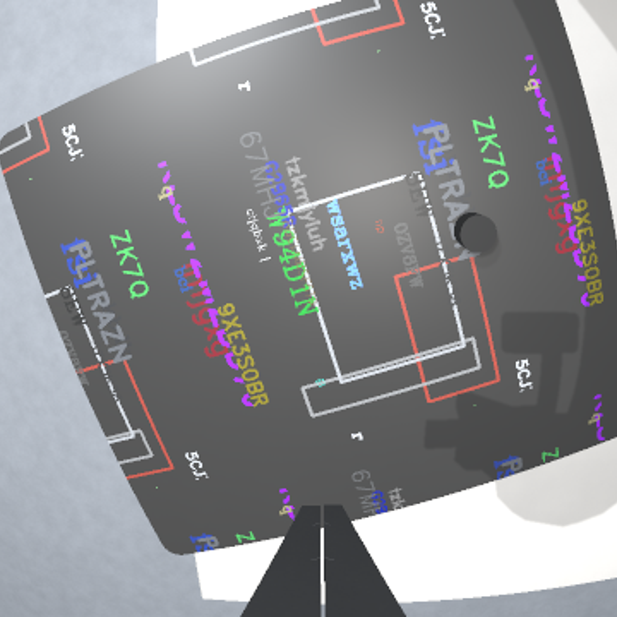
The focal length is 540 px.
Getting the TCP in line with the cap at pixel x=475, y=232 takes 10.6 cm right and 3.5 cm up.
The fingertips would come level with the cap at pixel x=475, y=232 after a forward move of 24.9 cm.
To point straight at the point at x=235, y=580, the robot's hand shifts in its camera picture down.
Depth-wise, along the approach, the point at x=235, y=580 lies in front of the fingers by 26.6 cm.
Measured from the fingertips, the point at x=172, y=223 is 29.5 cm away.
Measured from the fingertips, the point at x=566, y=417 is 35.5 cm away.
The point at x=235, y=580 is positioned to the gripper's left.
